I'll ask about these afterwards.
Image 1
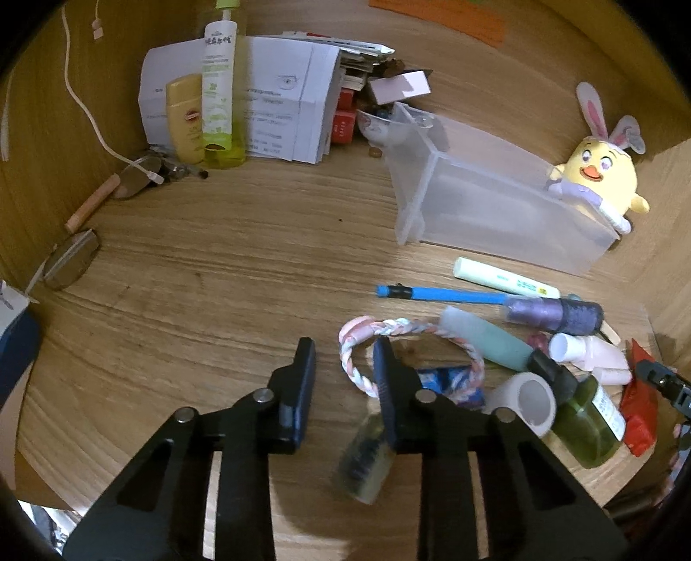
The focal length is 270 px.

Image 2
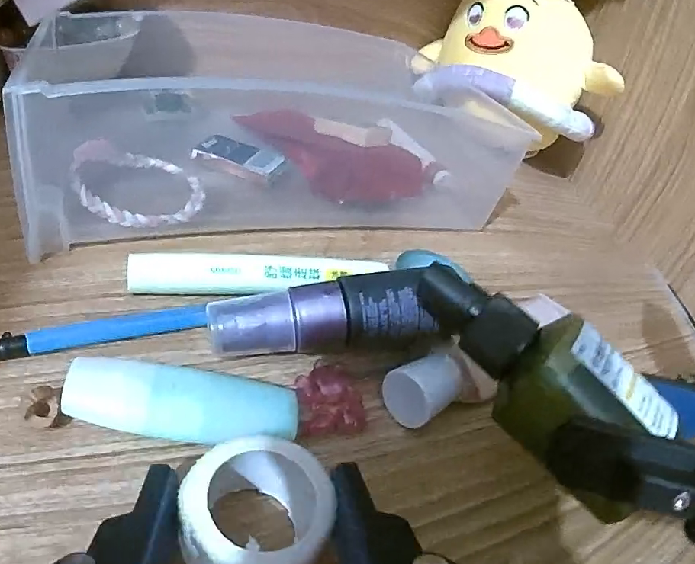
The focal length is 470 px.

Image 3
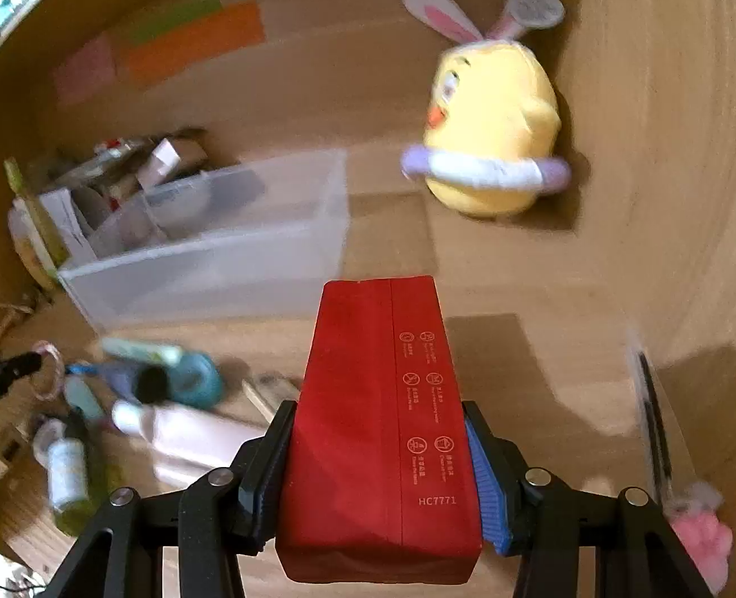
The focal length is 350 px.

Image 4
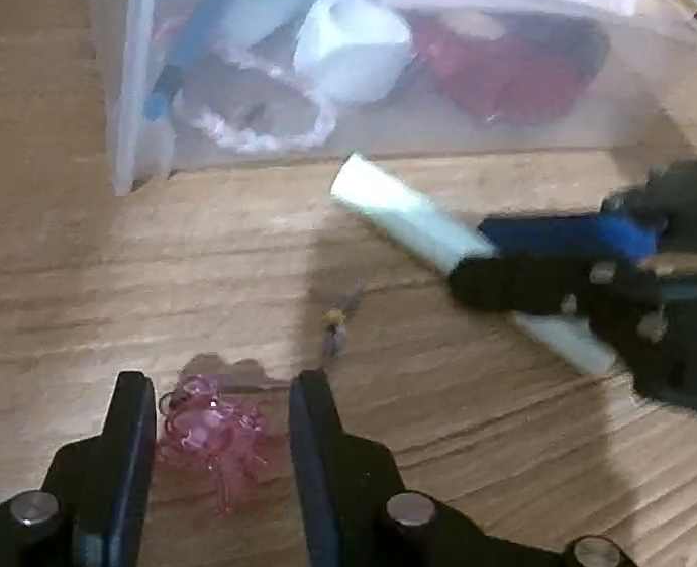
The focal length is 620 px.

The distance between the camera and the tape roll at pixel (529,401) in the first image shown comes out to eleven centimetres.
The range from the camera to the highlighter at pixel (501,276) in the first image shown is eighteen centimetres.
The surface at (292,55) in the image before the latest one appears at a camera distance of thirty-four centimetres.
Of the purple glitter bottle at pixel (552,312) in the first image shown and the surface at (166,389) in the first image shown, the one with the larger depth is the purple glitter bottle at pixel (552,312) in the first image shown.
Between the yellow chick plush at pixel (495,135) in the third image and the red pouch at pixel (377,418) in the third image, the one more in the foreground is the red pouch.
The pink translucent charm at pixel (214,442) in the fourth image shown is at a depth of thirteen centimetres.
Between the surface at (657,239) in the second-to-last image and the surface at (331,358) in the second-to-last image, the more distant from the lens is the surface at (657,239) in the second-to-last image.
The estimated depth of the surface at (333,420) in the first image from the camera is eleven centimetres.
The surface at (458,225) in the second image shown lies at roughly twenty-eight centimetres from the camera.
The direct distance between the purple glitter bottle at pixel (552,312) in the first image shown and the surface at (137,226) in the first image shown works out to thirty-three centimetres.
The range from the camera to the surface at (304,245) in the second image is twenty-two centimetres.
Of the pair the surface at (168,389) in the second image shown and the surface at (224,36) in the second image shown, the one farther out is the surface at (224,36) in the second image shown.
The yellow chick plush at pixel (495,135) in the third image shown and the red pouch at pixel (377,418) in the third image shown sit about twenty-four centimetres from each other.
